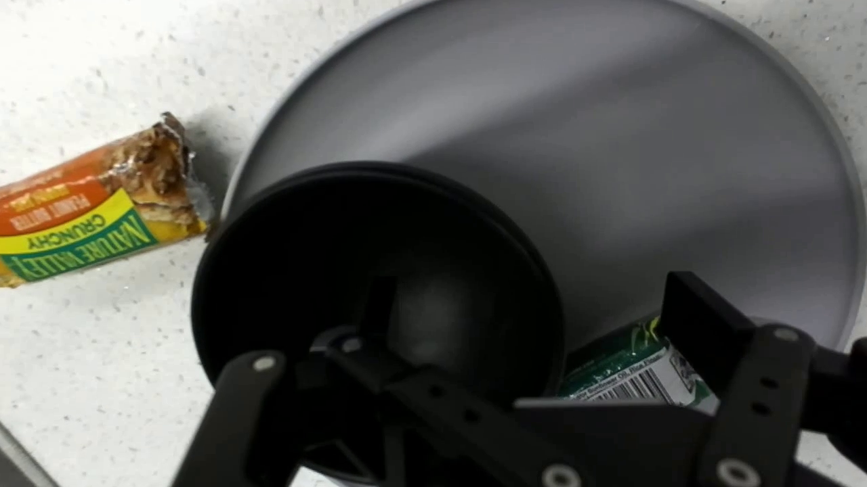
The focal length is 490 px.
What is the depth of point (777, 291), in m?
0.212
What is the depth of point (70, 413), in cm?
26.5
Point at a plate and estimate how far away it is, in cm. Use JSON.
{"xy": [609, 136], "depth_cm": 19.2}
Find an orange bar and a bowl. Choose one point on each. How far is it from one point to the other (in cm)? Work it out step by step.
Orange bar: at (95, 210), depth ≈ 18.9 cm
Bowl: at (447, 304), depth ≈ 20.6 cm
Gap across the image ≈ 14.0 cm
Depth gap = 20.6 - 18.9 = 1.7 cm
Total distance = √(gap across the image² + depth gap²) = √(14.0² + 1.7²) = 14.1 cm
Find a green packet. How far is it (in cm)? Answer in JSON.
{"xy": [630, 372], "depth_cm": 20.4}
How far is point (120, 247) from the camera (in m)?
0.197
